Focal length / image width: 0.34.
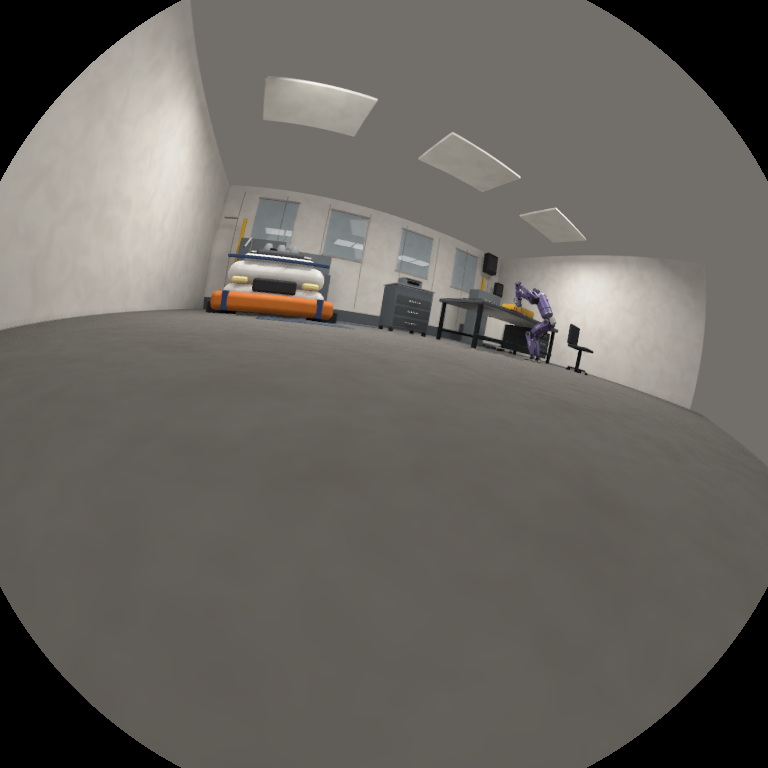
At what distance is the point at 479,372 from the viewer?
40.37 inches

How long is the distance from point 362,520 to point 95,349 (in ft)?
2.682

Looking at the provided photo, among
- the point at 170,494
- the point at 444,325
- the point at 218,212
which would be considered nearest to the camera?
the point at 170,494

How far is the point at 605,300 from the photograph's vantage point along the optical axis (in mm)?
5522

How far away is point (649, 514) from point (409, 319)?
5015 mm

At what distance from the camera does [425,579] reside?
0.112 metres

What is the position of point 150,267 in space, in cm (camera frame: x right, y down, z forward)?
(-353.4, -176.3, 255.4)

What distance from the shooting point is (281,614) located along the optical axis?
7.7cm

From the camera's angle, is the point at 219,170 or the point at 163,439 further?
the point at 219,170

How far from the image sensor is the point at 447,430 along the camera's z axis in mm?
339

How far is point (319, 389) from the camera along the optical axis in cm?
42.8

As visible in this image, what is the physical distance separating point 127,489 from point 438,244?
9707mm

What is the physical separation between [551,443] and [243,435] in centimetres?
41.1

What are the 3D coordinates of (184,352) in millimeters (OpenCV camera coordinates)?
(-505, -80, 525)

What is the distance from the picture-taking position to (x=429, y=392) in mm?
536

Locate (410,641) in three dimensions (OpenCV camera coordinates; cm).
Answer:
(1.2, 11.2, 7.4)

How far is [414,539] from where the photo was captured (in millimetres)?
143

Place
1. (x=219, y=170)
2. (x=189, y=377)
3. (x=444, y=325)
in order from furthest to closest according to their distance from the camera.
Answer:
1. (x=444, y=325)
2. (x=219, y=170)
3. (x=189, y=377)

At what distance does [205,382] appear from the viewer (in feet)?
1.152

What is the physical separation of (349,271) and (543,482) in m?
8.004

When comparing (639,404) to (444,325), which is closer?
(639,404)

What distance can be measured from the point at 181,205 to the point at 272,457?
5.470m

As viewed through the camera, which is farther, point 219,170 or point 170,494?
point 219,170
